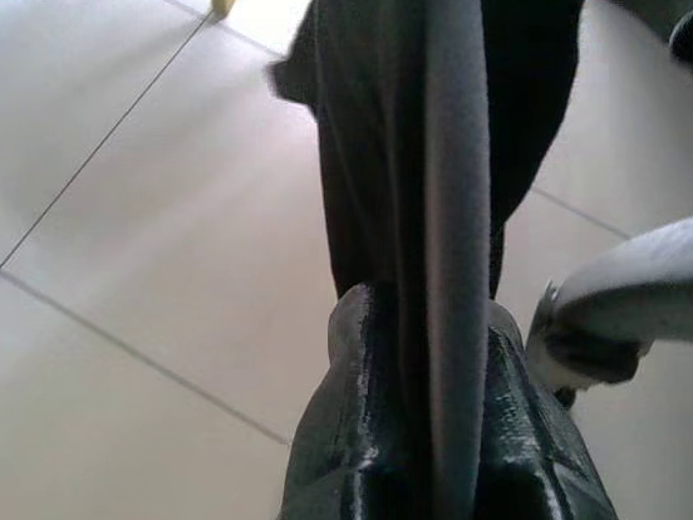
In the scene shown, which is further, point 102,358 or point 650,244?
point 102,358

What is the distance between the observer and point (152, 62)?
2.947 feet

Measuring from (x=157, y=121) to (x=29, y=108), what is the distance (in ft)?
0.696

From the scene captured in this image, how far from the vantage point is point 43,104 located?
2.858 ft

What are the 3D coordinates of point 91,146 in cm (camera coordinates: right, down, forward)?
(-42.3, -18.8, 85.6)

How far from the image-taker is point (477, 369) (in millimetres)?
58

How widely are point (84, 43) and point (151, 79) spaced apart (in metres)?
0.137

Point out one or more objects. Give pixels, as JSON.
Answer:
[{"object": "grey hanger", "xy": [456, 190]}]

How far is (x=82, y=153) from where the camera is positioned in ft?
2.796

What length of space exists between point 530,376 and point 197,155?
858 mm

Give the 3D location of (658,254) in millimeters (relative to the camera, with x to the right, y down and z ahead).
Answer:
(226, -4, 355)

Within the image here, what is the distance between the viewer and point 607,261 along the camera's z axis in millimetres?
405

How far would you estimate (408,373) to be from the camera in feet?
0.208

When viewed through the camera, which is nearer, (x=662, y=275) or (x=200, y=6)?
(x=662, y=275)

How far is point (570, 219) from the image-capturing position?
2.890 ft

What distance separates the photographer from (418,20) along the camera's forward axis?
0.061 meters

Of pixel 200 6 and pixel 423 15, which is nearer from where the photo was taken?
pixel 423 15

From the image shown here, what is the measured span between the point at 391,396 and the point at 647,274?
0.369 m
